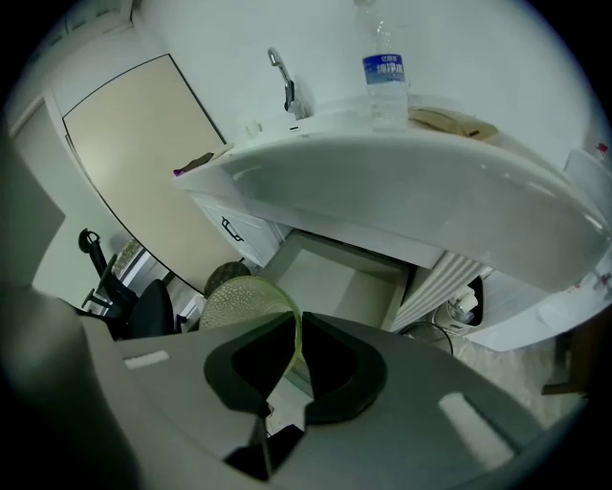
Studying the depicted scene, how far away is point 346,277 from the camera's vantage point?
292mm

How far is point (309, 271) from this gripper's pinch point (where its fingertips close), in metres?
0.221

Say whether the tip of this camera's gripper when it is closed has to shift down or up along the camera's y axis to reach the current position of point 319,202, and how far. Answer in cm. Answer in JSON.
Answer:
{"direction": "up", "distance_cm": 8.0}

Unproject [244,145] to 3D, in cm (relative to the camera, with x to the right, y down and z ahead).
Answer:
(-28.7, -46.4, 58.9)

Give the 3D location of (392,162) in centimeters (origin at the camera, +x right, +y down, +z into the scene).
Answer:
(3.5, -3.2, 4.8)

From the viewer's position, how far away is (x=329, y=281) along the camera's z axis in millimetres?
298

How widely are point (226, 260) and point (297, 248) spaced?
87.7cm

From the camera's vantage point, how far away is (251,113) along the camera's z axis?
0.571 meters

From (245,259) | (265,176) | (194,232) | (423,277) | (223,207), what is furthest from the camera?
(245,259)

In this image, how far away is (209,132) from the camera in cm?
76.2

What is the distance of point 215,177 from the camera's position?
169 millimetres

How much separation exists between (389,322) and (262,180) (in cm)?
23.7

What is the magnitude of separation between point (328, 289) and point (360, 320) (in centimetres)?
8.6

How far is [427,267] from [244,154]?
21.6cm

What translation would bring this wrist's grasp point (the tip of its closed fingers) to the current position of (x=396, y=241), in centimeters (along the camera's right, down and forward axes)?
(10.4, -5.4, 3.2)

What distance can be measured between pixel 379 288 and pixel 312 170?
0.262 metres

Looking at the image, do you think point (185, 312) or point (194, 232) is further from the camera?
point (185, 312)

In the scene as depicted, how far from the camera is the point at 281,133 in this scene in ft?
1.555

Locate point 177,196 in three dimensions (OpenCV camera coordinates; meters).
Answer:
(-0.806, -0.293, 0.722)

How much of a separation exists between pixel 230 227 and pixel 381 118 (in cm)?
55.2

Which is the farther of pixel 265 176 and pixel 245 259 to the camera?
pixel 245 259

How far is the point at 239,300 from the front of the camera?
0.126m

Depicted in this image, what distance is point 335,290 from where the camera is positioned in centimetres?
28.3

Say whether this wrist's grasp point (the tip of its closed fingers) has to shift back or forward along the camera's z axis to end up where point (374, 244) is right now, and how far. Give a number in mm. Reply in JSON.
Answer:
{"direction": "forward", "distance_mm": 57}

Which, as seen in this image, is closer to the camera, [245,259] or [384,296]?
[384,296]

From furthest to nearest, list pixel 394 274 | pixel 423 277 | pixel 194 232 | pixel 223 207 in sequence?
pixel 194 232, pixel 223 207, pixel 394 274, pixel 423 277

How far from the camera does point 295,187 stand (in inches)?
3.79
